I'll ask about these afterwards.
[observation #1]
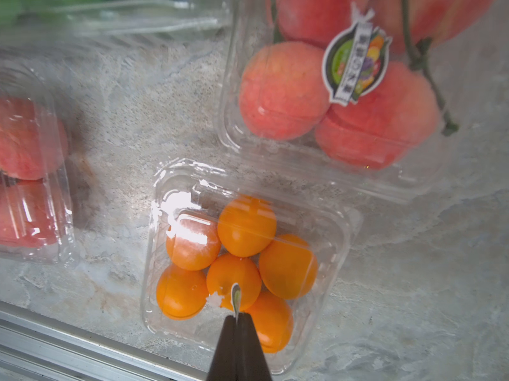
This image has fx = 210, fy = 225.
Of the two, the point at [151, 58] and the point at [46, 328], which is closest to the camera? point at [151, 58]
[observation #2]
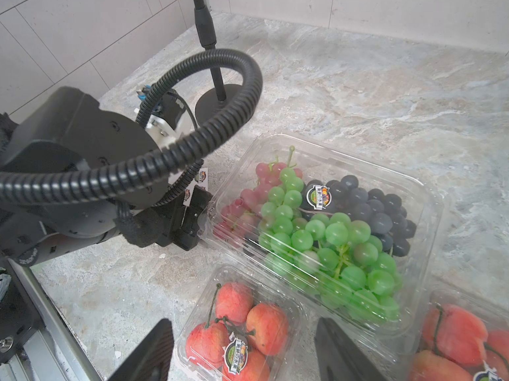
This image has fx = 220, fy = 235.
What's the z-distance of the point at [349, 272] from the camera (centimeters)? 18.9
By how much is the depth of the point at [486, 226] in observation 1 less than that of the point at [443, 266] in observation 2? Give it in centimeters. 11.2
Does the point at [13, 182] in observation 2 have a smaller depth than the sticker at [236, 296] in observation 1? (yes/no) Yes
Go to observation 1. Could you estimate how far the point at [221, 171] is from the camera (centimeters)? 13.3
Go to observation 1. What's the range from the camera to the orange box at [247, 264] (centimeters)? 13.2
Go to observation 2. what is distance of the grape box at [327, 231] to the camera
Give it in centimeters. 20.4
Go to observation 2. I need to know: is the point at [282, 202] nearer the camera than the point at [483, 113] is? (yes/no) Yes
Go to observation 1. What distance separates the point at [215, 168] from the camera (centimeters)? 13.3
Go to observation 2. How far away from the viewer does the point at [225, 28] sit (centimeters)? 62.4
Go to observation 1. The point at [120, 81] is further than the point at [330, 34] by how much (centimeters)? 3.9
